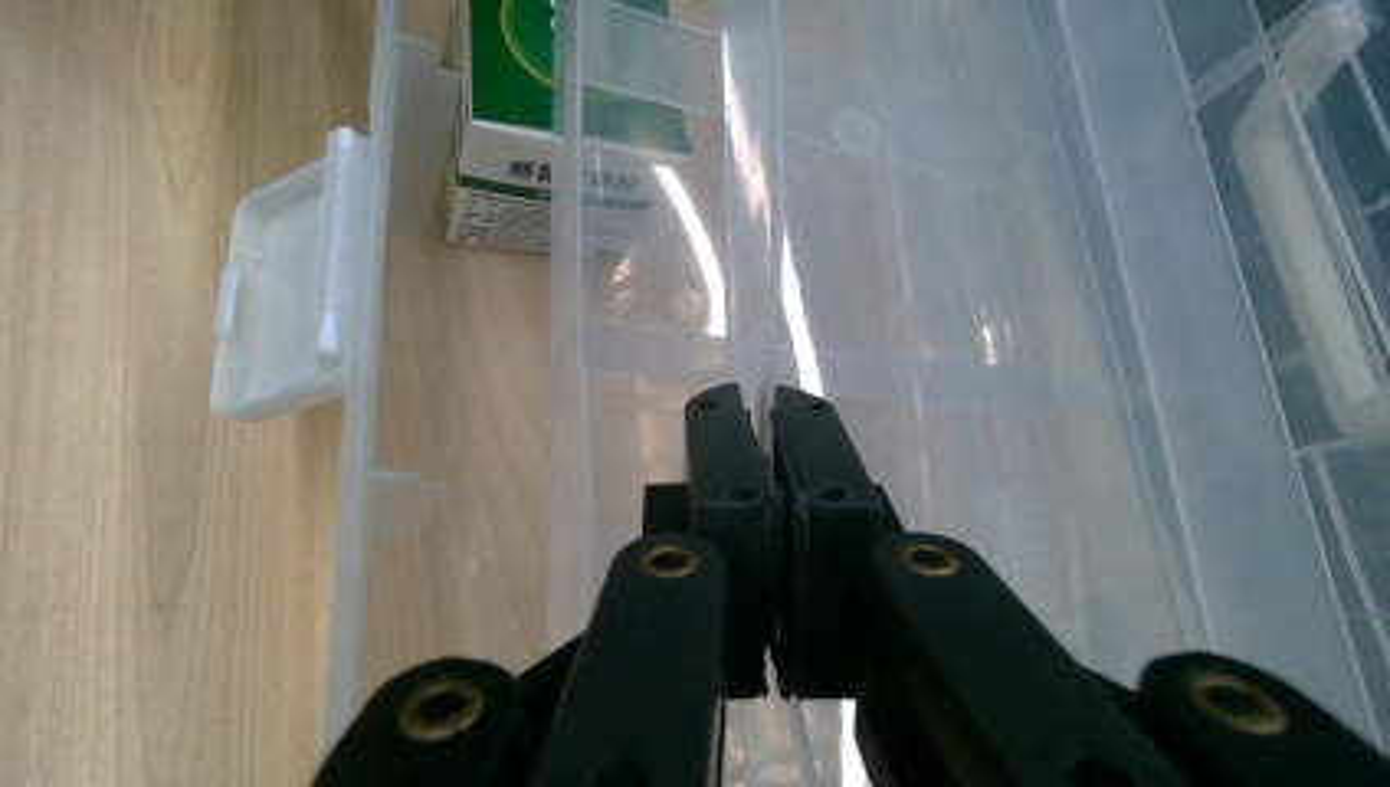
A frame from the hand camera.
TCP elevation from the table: 0.176 m
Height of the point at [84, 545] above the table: 0.000 m
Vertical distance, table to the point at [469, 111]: 0.076 m
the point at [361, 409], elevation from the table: 0.100 m
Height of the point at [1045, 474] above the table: 0.129 m
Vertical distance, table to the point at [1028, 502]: 0.128 m
